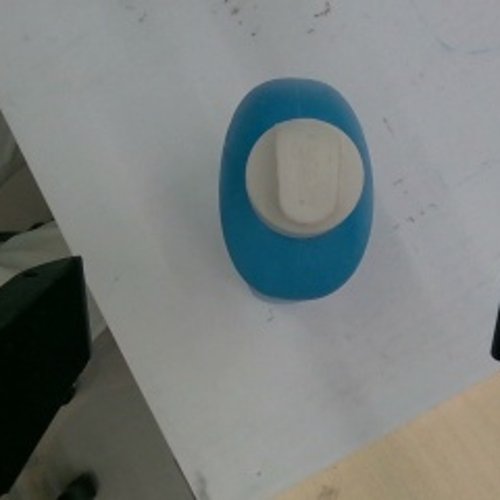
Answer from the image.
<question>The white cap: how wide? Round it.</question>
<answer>3 centimetres</answer>
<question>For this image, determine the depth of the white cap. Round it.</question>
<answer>12 centimetres</answer>
